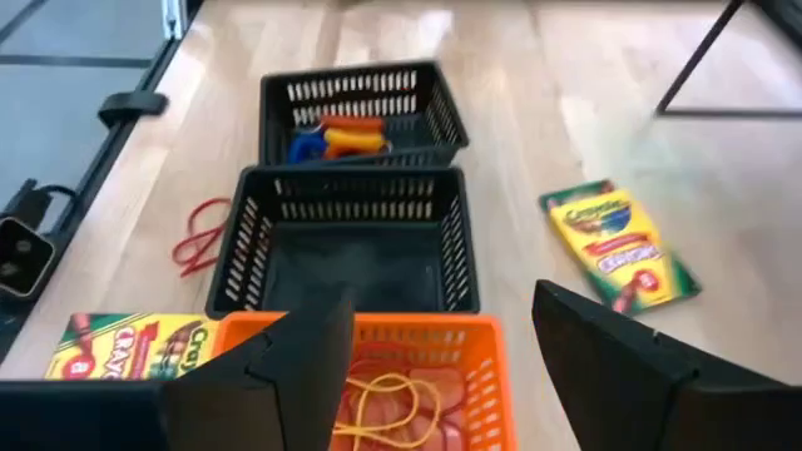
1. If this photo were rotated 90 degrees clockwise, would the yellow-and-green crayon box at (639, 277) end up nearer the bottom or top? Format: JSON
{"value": "bottom"}
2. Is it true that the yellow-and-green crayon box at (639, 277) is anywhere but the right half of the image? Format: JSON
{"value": "no"}
